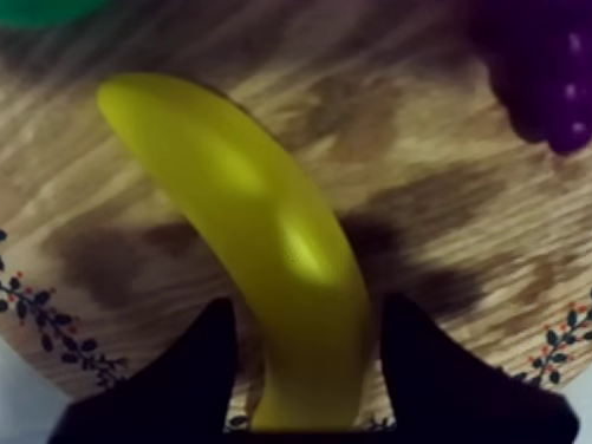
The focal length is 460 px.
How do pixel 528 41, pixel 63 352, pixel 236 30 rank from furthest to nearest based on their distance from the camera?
1. pixel 63 352
2. pixel 236 30
3. pixel 528 41

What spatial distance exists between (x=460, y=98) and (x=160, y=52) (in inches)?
3.92

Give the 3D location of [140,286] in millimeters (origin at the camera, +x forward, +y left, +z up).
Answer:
(161, 58, -24)

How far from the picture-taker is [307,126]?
14.5 centimetres

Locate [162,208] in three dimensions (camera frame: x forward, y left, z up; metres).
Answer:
(0.154, 0.046, 0.005)

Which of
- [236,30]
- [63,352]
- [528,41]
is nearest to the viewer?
[528,41]

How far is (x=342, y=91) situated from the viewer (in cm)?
14.2

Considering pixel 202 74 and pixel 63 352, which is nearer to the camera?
pixel 202 74

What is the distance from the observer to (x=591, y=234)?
0.498 feet

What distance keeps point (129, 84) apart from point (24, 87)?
5.0cm

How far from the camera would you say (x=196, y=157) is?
11.3 cm

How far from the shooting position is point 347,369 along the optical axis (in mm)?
132

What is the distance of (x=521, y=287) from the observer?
162 millimetres

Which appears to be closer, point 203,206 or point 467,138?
point 203,206

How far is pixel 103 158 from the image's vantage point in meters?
0.145

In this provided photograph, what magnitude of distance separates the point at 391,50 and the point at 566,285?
11.4 cm

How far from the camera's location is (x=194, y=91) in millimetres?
119

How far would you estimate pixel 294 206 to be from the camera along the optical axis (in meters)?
0.116

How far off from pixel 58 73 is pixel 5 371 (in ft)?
0.476

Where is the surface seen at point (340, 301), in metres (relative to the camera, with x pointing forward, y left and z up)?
(0.123, -0.012, -0.022)

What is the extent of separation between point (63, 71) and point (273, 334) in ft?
0.359

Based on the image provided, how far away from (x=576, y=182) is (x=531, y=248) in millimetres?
31

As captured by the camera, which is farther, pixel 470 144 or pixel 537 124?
pixel 470 144
